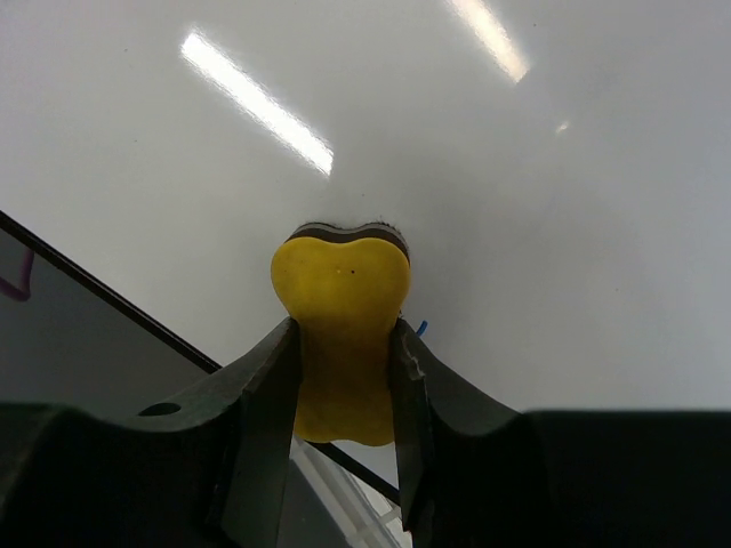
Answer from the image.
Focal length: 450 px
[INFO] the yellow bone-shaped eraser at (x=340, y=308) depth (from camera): 13 cm
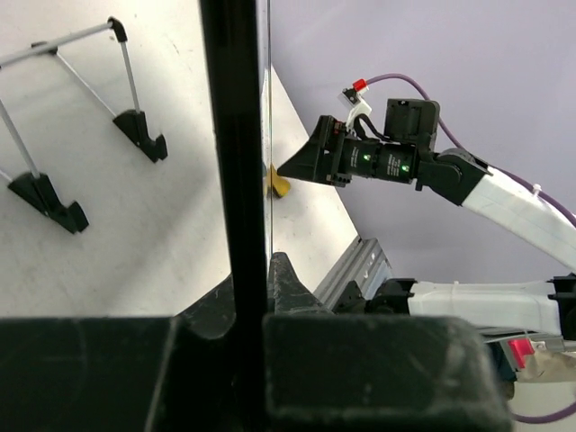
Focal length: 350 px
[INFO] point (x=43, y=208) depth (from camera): 33 cm
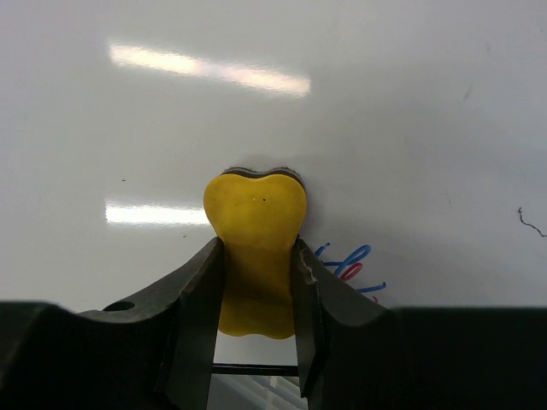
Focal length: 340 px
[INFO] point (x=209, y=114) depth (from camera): 16 cm
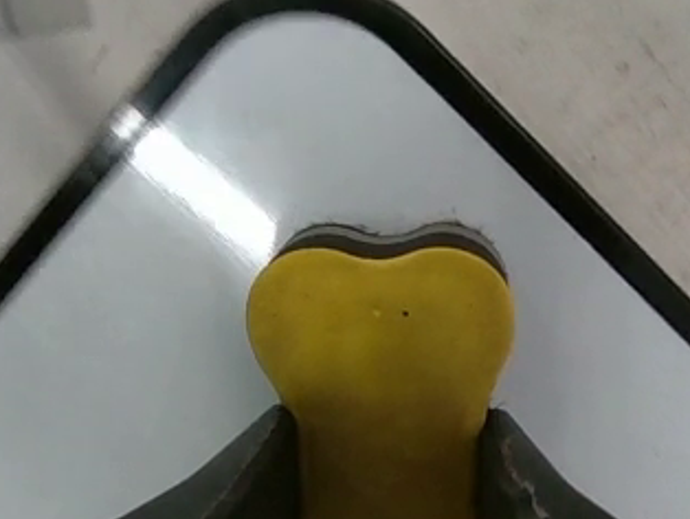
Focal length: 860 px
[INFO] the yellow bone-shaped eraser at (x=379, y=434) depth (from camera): 13 cm
